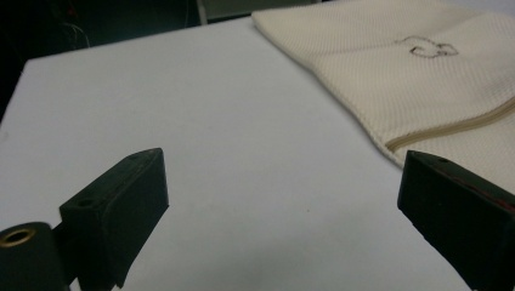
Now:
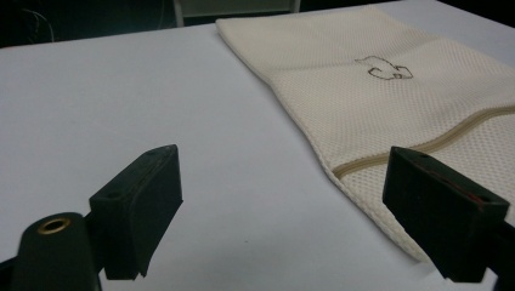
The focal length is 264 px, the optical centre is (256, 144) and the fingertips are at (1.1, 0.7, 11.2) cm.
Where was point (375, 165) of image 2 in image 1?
[429, 138]
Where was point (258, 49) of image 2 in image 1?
[295, 37]
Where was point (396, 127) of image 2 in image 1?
[446, 102]
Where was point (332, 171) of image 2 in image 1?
[384, 145]
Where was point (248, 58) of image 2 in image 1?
[287, 46]
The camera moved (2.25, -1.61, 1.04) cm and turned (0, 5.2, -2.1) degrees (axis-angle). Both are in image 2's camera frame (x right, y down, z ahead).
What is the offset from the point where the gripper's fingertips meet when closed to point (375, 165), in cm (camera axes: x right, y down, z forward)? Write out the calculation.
Match in image 1: (429, 138)
Lens distortion: small
Corrected for the turn = (429, 138) rotated by (0, -5.2, 2.1) degrees = (397, 144)
Shift in x = 397 - 375 = 22 px
Pixels from centre = 397 - 256 = 141 px
Depth = (focal length * move right - pixels from centre * move ahead) / shift = (264 * 2.25 - 141 * 1.04) / 22 = (594 - 146.64) / 22 = 447.36 / 22 = 20.3 cm
Right of the camera ≈ 9.3 cm
Down from the camera ≈ 1.6 cm
From the fingertips = (right, down, depth) - fingertips = (9.3, 1.6, 20.3) - (1.1, 0.7, 11.2) = (8.2, 0.9, 9.1) cm
Between the fingers? no
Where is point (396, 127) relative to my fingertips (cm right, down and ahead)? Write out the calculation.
Match in image 1: (446, 102)
Lens distortion: small, but the point shifts too little to triangulate reliably
Depth ≈ 23.4 cm
Right of the camera = (x - centre x) * depth / focal length = (396 - 256) * 23.4 / 264 = 12.4 cm
Down from the camera = (y - centre y) * depth / focal length = (127 - 144) * 23.4 / 264 = -1.5 cm
From the fingertips = (right, down, depth) - fingertips = (12.4, -1.5, 23.4) - (1.1, 0.7, 11.2) = (11.3, -2.2, 12.2) cm
Between the fingers? no
